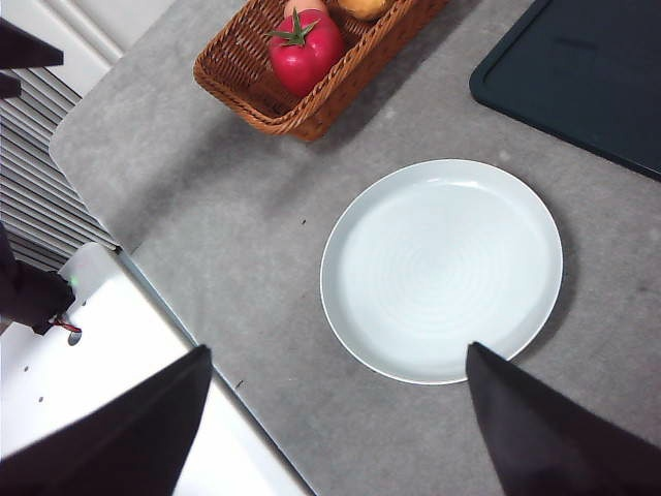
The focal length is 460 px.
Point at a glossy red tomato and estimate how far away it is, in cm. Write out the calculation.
Position in the image: (306, 45)
Opposite edges: (276, 75), (331, 20)
Size in pixels = √((331 - 276)² + (75 - 20)²) = 78 px
True size ≈ 7.4 cm
Distance = focal length × true size / size in pixels = 460 × 7.4 / 78 = 43.6 cm
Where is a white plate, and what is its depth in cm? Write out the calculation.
Position in the image: (441, 260)
Opposite edges: (330, 322), (552, 218)
Size in pixels = √((552 - 330)² + (322 - 218)²) = 245 px
True size ≈ 18.3 cm
Distance = focal length × true size / size in pixels = 460 × 18.3 / 245 = 34.4 cm
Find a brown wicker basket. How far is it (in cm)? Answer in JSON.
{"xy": [232, 69], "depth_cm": 54.3}
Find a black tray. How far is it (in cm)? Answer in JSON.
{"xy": [574, 71], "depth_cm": 39.3}
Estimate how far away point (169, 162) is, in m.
0.567
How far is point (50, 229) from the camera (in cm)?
149.0
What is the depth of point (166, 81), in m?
0.646
